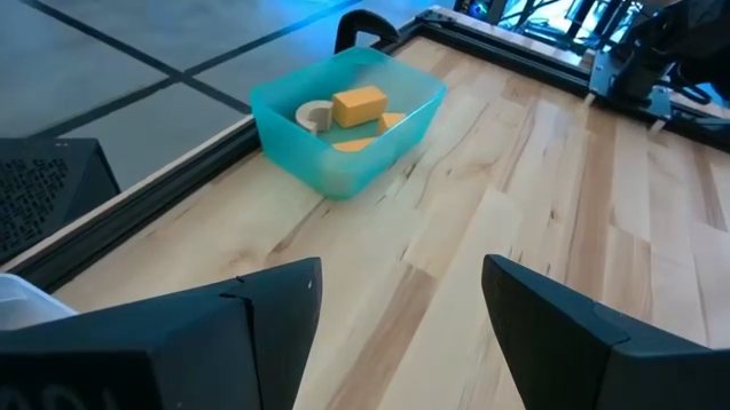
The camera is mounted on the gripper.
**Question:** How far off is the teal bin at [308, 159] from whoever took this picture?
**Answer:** 33 cm

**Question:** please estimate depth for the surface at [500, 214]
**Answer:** 38 cm

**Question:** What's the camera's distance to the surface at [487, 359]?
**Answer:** 27 cm

